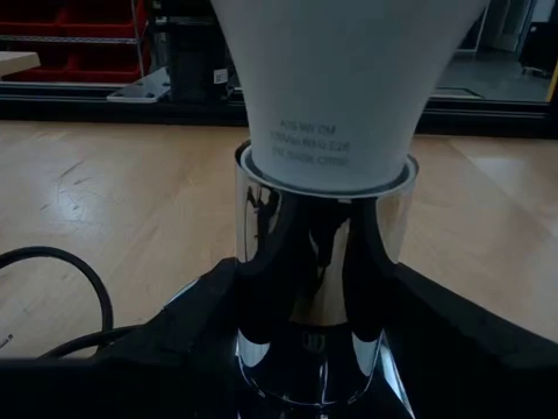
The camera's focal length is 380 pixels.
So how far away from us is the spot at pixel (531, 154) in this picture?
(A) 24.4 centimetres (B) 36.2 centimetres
(B)
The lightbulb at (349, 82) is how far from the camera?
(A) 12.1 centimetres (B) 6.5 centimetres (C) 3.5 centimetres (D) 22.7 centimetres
(B)
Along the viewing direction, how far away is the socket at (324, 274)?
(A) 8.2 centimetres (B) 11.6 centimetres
(A)
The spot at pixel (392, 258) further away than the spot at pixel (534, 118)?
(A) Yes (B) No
(B)
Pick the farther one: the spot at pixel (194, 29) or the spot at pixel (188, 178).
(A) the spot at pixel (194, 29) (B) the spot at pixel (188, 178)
(A)
